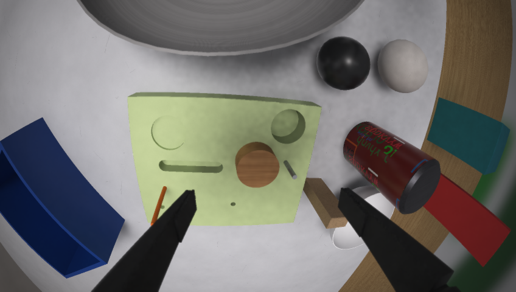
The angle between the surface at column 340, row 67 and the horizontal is 39°.
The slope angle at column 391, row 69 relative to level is 74°.
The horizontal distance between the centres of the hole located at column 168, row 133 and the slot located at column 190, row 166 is 0.042m.
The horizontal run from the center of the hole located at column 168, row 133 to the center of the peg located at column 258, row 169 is 0.093m.
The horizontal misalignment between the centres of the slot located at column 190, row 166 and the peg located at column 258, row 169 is 0.069m.
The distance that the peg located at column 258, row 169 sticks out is 0.020m.
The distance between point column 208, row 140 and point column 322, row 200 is 0.143m.
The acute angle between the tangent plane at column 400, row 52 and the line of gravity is 29°.
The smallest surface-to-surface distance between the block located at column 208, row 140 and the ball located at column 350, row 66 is 0.024m.
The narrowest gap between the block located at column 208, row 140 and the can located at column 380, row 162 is 0.057m.
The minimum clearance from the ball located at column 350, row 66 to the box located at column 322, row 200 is 0.123m.
